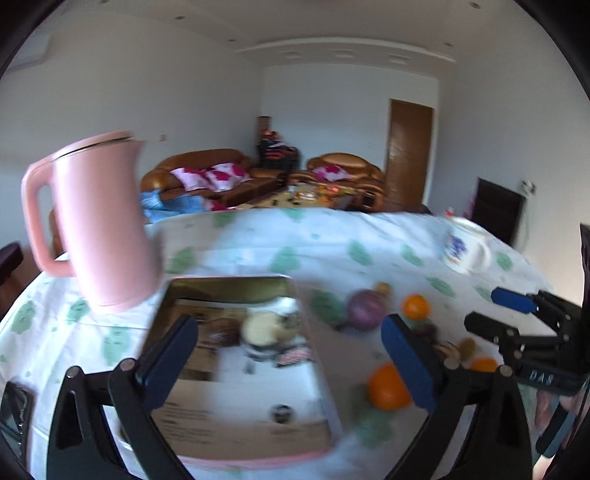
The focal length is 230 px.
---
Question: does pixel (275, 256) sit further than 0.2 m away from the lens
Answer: Yes

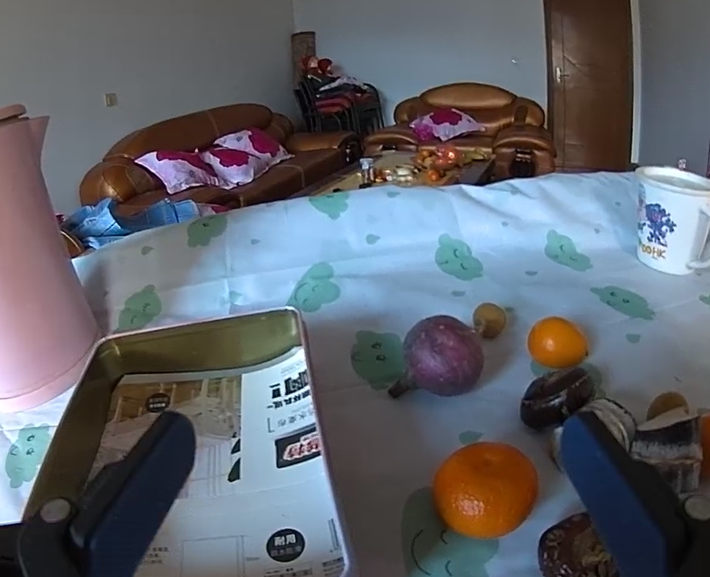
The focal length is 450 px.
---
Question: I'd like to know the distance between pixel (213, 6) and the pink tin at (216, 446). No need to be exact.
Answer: Measured point to point, pixel (213, 6) and the pink tin at (216, 446) are 3.9 m apart.

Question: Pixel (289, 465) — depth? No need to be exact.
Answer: The depth of pixel (289, 465) is 0.2 m.

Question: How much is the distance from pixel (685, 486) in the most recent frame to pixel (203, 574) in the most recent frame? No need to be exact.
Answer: Pixel (685, 486) in the most recent frame and pixel (203, 574) in the most recent frame are 0.2 m apart.

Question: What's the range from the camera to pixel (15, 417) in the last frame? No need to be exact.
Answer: From the lens, pixel (15, 417) in the last frame is about 0.3 m away.

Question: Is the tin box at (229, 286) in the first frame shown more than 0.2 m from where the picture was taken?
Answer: Yes

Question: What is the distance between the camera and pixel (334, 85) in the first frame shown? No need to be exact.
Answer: The estimated depth of pixel (334, 85) in the first frame shown from the camera is 3.4 m.

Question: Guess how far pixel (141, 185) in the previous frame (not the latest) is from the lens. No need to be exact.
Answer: Relative to the camera, pixel (141, 185) in the previous frame (not the latest) sits at a depth of 2.1 m.

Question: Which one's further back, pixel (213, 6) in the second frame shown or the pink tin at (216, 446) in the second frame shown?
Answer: Of pixel (213, 6) in the second frame shown and the pink tin at (216, 446) in the second frame shown, the camera is farther from pixel (213, 6) in the second frame shown.

